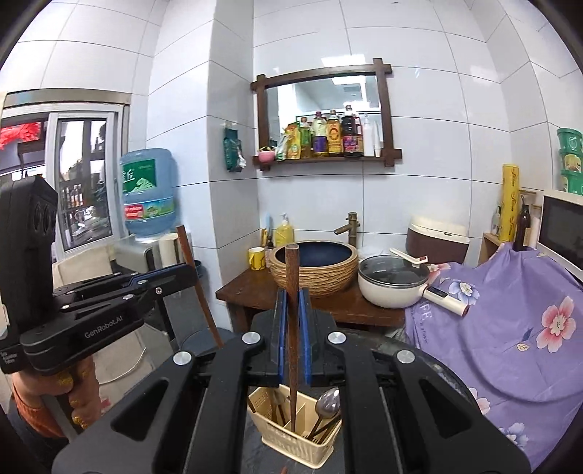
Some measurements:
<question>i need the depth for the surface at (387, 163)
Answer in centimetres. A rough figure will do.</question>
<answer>96 centimetres</answer>
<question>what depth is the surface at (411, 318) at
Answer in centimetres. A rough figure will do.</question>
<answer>67 centimetres</answer>
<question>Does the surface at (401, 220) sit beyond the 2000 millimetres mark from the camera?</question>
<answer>nope</answer>
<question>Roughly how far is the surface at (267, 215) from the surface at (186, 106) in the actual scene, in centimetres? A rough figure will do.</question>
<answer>76 centimetres</answer>
